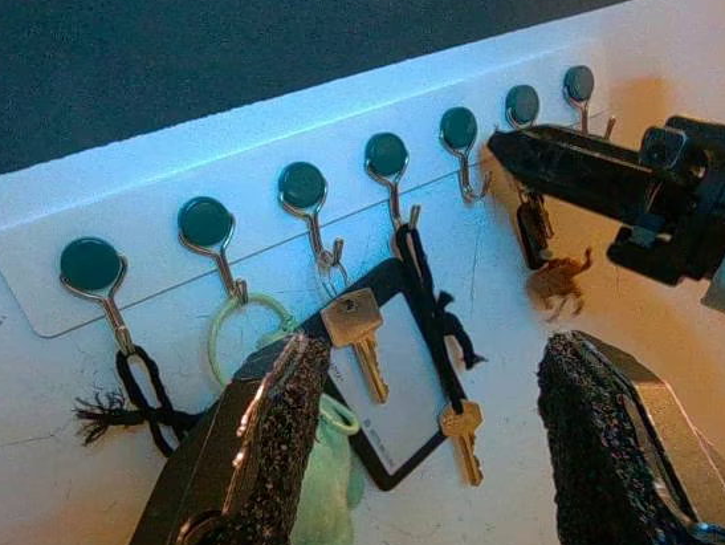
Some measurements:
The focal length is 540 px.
Estimate the distance that separates the white strip @ column 24, row 281 and the brass key @ column 358, row 342. Tell me briefly. -> The distance is about 13.1 centimeters.
Of the white strip @ column 24, row 281 and the brass key @ column 358, row 342, which one is farther from the camera? Tell me briefly. -> That would be the brass key.
How far back from the lens is point column 559, row 108? Tell me briefly. -> It's about 29.4 centimeters away.
Tell me how far into the scene point column 345, row 342 sits, measured from the camera. Tell me briefly. -> About 23.8 centimeters.
What's the camera's distance to point column 603, row 120? Tell me briefly. -> About 30.9 centimeters from the camera.
